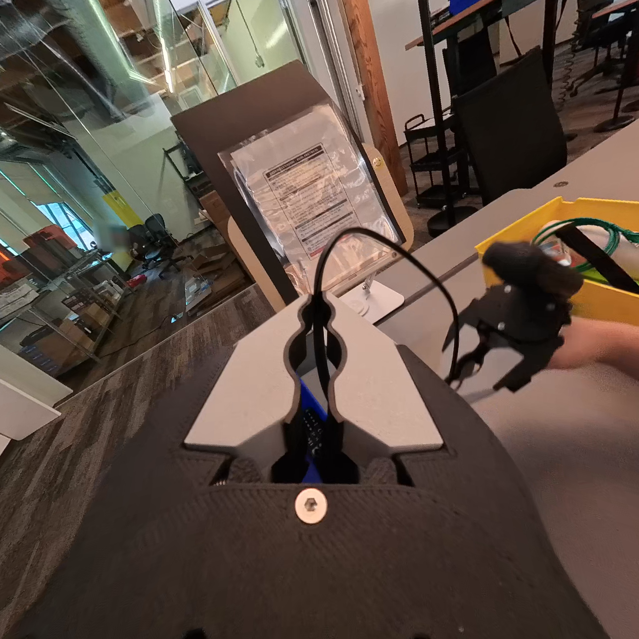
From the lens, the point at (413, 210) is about 273.0 cm away.
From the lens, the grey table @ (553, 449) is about 33.1 cm away.
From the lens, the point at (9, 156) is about 479.4 cm away.
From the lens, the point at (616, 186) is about 69.9 cm away.
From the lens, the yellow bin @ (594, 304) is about 38.0 cm away.
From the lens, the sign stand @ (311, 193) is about 50.8 cm away.
